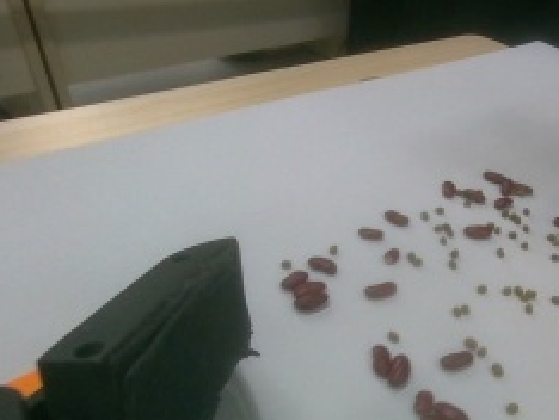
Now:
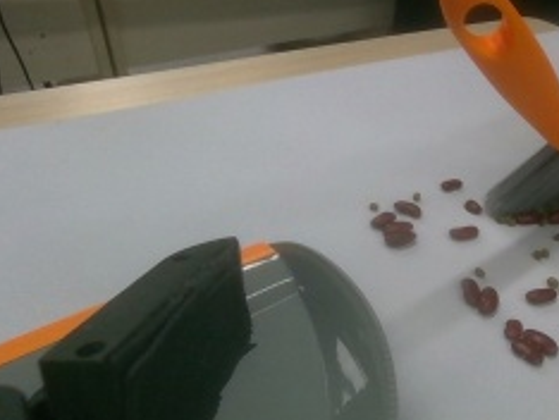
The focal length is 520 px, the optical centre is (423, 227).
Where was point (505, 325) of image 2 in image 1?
[415, 399]
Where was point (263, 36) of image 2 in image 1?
[216, 48]
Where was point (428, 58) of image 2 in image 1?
[362, 87]
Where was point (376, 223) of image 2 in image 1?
[287, 284]
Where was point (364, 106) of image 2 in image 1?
[288, 145]
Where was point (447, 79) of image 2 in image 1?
[380, 111]
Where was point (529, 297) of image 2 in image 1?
[444, 362]
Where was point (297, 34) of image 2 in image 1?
[249, 46]
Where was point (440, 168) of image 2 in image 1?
[363, 214]
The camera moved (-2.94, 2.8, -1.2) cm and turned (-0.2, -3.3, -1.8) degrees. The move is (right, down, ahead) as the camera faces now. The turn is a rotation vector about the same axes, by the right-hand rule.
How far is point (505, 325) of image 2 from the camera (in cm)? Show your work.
In image 1: (415, 399)
Lens distortion: small
With the camera's turn undone = (415, 399) rotated by (0.2, 3.3, 1.8) degrees = (440, 397)
Parallax in y = 397 - 325 = 72 px
Pixels from centre = 397 - 227 = 170 px
Depth = (focal length * move down - pixels from centre * move ahead) / parallax = (520 * 2.8 - 170 * (-1.2)) / 72 = (1456 - (-204)) / 72 = 1660 / 72 = 23.1 cm
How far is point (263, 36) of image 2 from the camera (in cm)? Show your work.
In image 1: (216, 48)
Lens distortion: small
With the camera's turn undone = (216, 48) rotated by (0.2, 3.3, 1.8) degrees = (255, 44)
Parallax in x = 255 - 263 = -8 px, too small to triangulate
Estimated depth ≈ 152.0 cm
